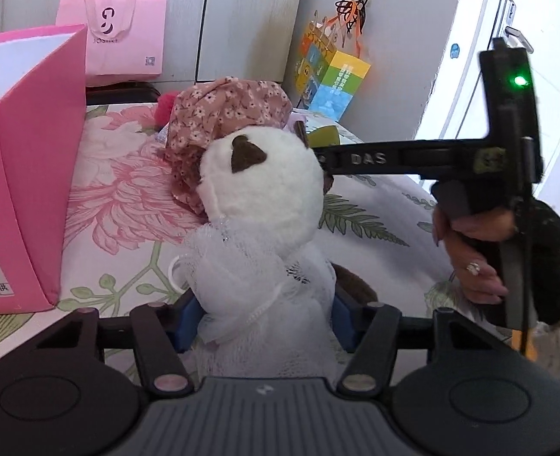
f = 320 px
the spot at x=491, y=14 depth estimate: 0.495 metres
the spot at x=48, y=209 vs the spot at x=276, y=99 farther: the spot at x=276, y=99
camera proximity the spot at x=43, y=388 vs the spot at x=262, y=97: the spot at x=43, y=388
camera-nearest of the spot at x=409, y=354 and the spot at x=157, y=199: the spot at x=409, y=354
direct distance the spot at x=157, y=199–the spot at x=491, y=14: 0.796 metres
